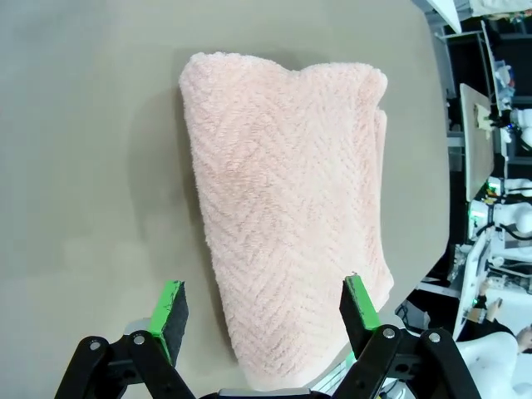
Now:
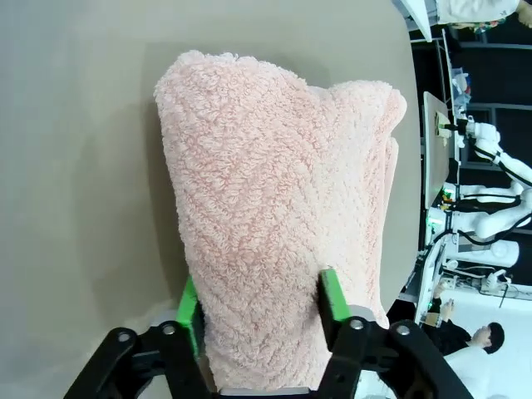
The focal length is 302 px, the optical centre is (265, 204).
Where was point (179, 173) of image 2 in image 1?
[191, 126]
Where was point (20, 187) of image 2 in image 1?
[91, 139]
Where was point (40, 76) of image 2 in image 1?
[104, 73]
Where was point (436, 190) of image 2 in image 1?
[479, 184]
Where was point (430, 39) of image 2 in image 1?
[460, 33]
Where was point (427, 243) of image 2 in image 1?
[470, 237]
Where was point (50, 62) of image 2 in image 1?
[110, 64]
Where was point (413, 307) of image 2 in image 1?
[457, 302]
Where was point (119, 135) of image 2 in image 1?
[157, 109]
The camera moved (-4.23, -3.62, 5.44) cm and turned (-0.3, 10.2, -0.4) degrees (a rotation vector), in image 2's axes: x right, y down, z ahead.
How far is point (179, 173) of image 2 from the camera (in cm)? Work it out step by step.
In image 1: (191, 126)
Lens distortion: small
With the camera's turn undone = (191, 126) rotated by (0.3, -10.2, 0.4) degrees = (131, 119)
Disparity in y = 119 - 173 = -54 px
Pixels from centre = 119 - 204 = -85 px
Depth = (focal length * move down - pixels from centre * move ahead) / disparity = (302 * (-3.62) - (-85) * 5.44) / (-54) = (-1093.24 - (-462.4)) / (-54) = -630.84 / (-54) = 11.7 cm
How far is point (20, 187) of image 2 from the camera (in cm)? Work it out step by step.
In image 1: (91, 139)
Lens distortion: too large to triangulate
Depth ≈ 9.0 cm
